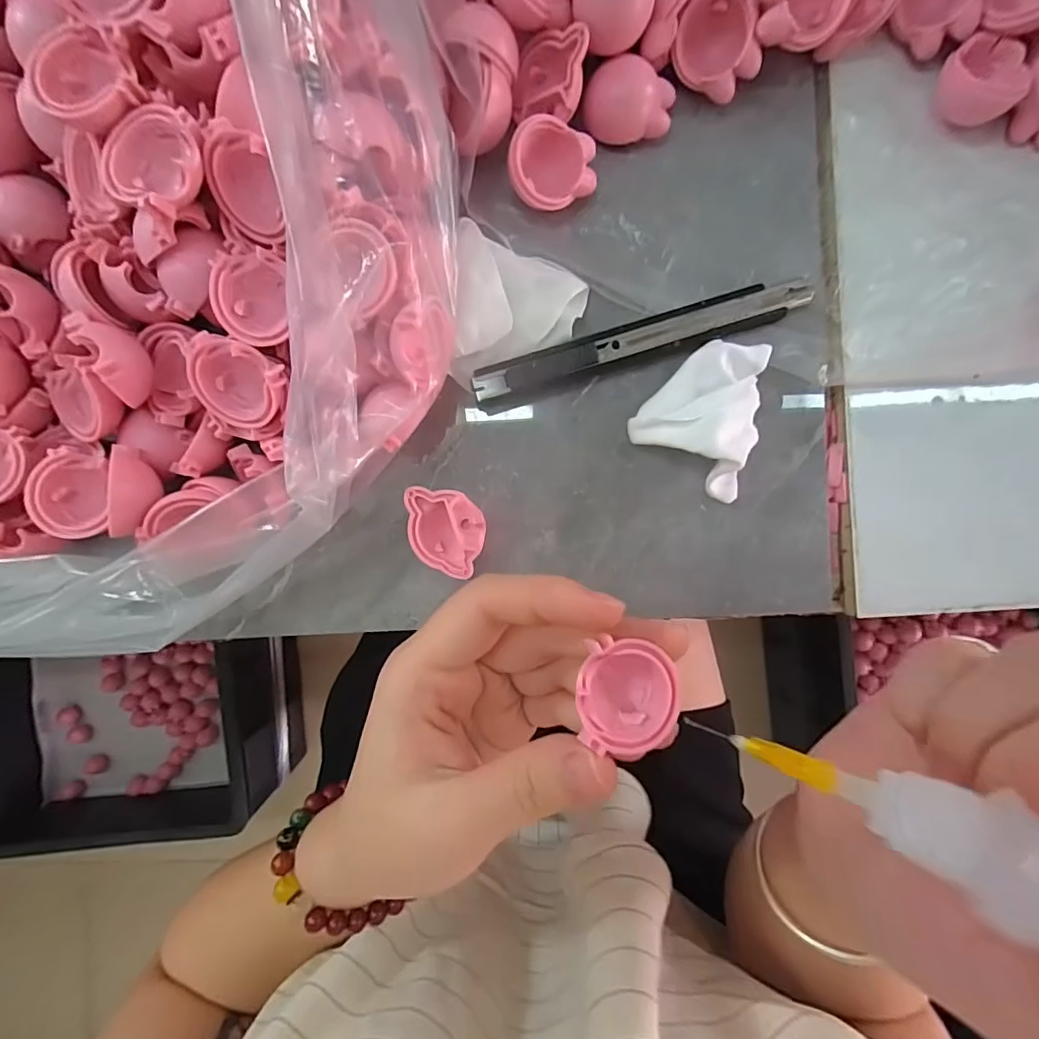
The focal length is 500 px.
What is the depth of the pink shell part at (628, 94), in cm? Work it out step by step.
Opposite edges: (582, 99), (675, 99)
True size across the line of sight ≈ 3.5 cm
Size in the image = 675 − 582 = 93 px
Distance from the camera = focal length × true size ÷ size in the image = 500 × 3.5 ÷ 93 = 18.8 cm
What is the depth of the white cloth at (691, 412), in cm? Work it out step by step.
Opposite edges: (630, 441), (770, 346)
True size across the line of sight ≈ 6.3 cm
Size in the image = √((770 − 630)² + (441 − 346)²) = 169 px
Distance from the camera = focal length × true size ÷ size in the image = 500 × 6.3 ÷ 169 = 18.6 cm
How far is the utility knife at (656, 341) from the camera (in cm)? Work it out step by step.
Opposite edges: (475, 394), (808, 285)
True size across the line of sight ≈ 13.5 cm
Size in the image = √((808 − 475)² + (394 − 285)²) = 350 px
Distance from the camera = focal length × true size ÷ size in the image = 500 × 13.5 ÷ 350 = 19.3 cm
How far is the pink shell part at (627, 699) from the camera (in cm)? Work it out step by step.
Opposite edges: (627, 638), (627, 761)
True size across the line of sight ≈ 3.4 cm
Size in the image = 761 − 638 = 123 px
Distance from the camera = focal length × true size ÷ size in the image = 500 × 3.4 ÷ 123 = 13.8 cm
